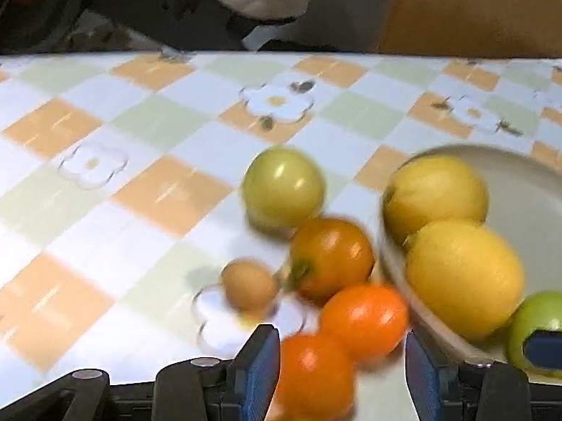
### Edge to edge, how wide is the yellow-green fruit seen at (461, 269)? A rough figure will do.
6 centimetres

